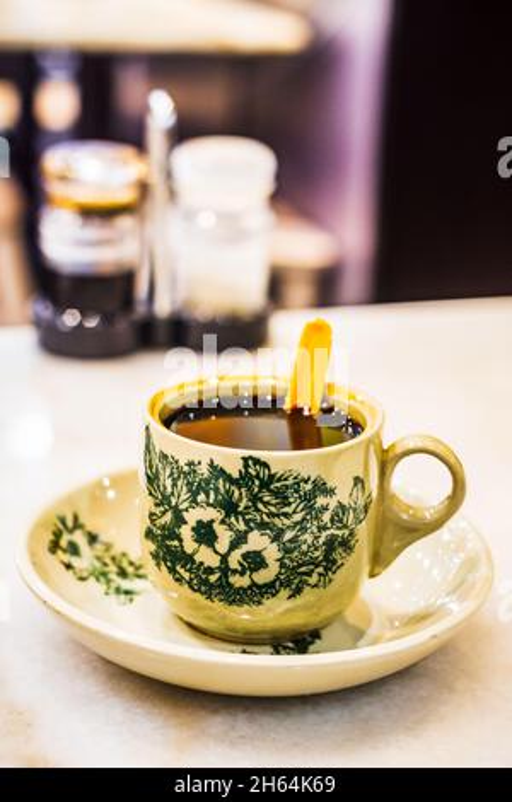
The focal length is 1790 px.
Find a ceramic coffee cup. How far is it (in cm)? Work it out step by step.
Position in the image: (275, 517)
Edges: (142, 538), (463, 493)
Size in the image = √((463 - 142)² + (538 - 493)²) = 324 px
Physical size ≈ 9.8 cm
Depth = focal length × physical size / size in the image = 1790 × 9.8 / 324 = 54.1 cm
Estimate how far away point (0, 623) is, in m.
0.579
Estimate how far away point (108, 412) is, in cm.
78.4
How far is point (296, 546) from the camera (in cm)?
54.1
